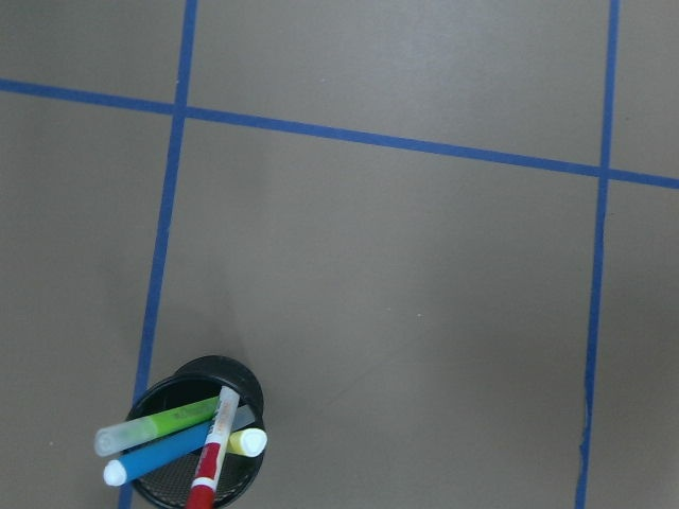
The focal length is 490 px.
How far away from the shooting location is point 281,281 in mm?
419

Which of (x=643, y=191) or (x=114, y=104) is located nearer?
(x=114, y=104)

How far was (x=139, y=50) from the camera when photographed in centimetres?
41.5

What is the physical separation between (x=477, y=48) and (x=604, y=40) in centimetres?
13.0

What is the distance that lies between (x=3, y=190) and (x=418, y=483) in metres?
0.42

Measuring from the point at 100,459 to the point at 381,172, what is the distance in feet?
1.09

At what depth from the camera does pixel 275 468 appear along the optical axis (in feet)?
1.34

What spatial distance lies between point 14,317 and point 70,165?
0.13m

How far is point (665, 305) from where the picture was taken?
466 mm

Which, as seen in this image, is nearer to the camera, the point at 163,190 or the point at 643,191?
the point at 163,190

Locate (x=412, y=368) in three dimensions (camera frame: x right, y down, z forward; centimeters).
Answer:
(6.4, 10.2, 42.9)

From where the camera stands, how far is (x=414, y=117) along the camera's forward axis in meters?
0.44

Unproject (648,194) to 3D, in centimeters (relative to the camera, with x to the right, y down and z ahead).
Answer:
(29.8, -5.6, 47.0)

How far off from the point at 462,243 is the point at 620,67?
23.8cm

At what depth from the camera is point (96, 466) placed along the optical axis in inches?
15.37

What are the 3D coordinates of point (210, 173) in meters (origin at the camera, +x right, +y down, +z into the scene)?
(-0.110, -0.068, 0.416)

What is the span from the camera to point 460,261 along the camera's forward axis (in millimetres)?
441

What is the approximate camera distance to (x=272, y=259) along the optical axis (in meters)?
0.42

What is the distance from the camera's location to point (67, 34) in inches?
16.05

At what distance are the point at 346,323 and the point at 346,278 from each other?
40mm

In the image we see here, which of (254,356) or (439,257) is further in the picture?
(439,257)
